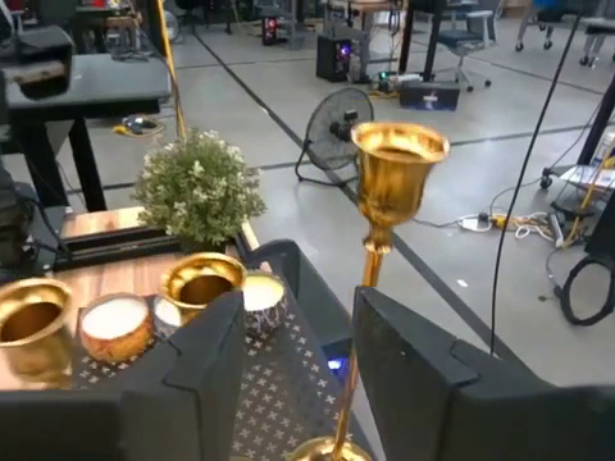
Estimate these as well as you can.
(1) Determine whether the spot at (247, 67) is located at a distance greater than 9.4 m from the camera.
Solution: no
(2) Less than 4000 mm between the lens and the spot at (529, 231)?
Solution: yes
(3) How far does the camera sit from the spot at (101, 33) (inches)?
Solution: 131.2 in
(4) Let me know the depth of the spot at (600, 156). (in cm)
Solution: 274.8 cm
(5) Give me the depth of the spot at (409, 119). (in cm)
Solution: 390.2 cm
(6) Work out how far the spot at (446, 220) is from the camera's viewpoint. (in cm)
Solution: 246.9 cm
